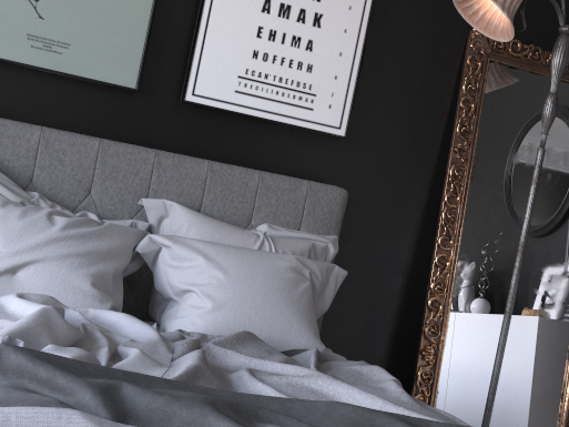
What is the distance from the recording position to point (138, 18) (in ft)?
13.7

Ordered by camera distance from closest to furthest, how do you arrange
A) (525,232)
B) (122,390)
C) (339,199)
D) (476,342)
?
1. (122,390)
2. (525,232)
3. (339,199)
4. (476,342)

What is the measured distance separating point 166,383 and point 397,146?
99.6 inches

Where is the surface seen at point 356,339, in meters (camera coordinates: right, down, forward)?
(0.35, 0.60, 4.70)

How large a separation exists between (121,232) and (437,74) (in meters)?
1.79

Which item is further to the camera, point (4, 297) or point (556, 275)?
point (556, 275)

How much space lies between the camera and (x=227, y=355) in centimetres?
311

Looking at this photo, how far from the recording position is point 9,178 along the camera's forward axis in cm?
396

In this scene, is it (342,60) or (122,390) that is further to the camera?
(342,60)

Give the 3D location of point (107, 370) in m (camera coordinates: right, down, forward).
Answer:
(-0.41, 0.36, 2.32)

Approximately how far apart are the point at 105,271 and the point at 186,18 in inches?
50.4

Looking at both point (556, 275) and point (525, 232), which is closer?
point (525, 232)

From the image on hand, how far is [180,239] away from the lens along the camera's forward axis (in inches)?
152

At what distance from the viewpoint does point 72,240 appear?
3.58 metres

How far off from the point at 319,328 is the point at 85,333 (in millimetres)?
1788

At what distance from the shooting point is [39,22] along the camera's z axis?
406 cm

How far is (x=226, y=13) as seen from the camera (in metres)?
4.30

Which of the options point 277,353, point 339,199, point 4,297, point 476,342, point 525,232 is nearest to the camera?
point 4,297

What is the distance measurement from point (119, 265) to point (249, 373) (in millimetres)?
999

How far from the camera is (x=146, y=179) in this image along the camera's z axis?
4.14m

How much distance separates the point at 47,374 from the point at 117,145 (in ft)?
6.72

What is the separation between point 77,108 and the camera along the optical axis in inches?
165

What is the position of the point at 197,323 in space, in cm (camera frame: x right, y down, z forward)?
(-31, 40, 361)
